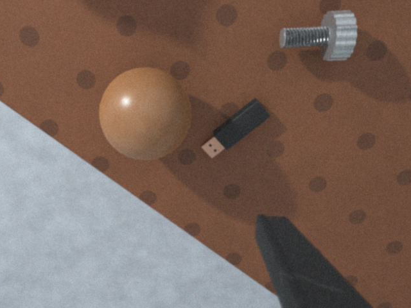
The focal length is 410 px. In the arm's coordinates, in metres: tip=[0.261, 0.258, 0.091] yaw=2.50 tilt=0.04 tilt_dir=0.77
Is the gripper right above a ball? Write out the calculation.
Ball: pixel (145, 114)
Where the gripper would land: (140, 101)
Error right in the picture ≈ 0.003 m
Error up in the picture ≈ -0.005 m
Picture right, in the arm's axes = (cos(yaw), sin(yaw)) = (cos(2.50), sin(2.50)) = (-0.801, 0.598)
Picture up, in the arm's axes = (-sin(yaw), cos(yaw)) = (-0.598, -0.801)
Move = error right × picture right + error up × picture up = 0.003 × (-0.801, 0.598) + (-0.005) × (-0.598, -0.801) = (0.001, 0.006) m
Target = tip + move = (0.261, 0.258) + (0.001, 0.006) = (0.262, 0.264) m
Distance to move = √(0.001² + 0.006²) = 0.006 m
Lined up (within 0.02 m)? 0.006 < 0.02, so yes
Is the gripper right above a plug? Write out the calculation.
Plug: pixel (236, 127)
Where the gripper would land: (140, 101)
Error right in the picture ≈ 0.062 m
Error up in the picture ≈ -0.031 m
Picture right, in the arm's axes = (cos(yaw), sin(yaw)) = (cos(2.50), sin(2.50)) = (-0.801, 0.598)
Picture up, in the arm's axes = (-sin(yaw), cos(yaw)) = (-0.598, -0.801)
Move = error right × picture right + error up × picture up = 0.062 × (-0.801, 0.598) + (-0.031) × (-0.598, -0.801) = (-0.031, 0.062) m
Target = tip + move = (0.261, 0.258) + (-0.031, 0.062) = (0.230, 0.320) m
Distance to move = √((-0.031)² + 0.062²) = 0.069 m
Lined up (within 0.02 m)? 0.069 ≥ 0.02, so no
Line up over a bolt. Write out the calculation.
Bolt: pixel (326, 36)
Where the gripper would land: (140, 101)
Error right in the picture ≈ 0.108 m
Error up in the picture ≈ 0.031 m
Picture right, in the arm's axes = (cos(yaw), sin(yaw)) = (cos(2.50), sin(2.50)) = (-0.801, 0.598)
Picture up, in the arm's axes = (-sin(yaw), cos(yaw)) = (-0.598, -0.801)
Move = error right × picture right + error up × picture up = 0.108 × (-0.801, 0.598) + 0.031 × (-0.598, -0.801) = (-0.105, 0.040) m
Target = tip + move = (0.261, 0.258) + (-0.105, 0.040) = (0.156, 0.298) m
Distance to move = √((-0.105)² + 0.040²) = 0.112 m
Lined up before moving (within 0.02 m)? 0.112 ≥ 0.02, so no
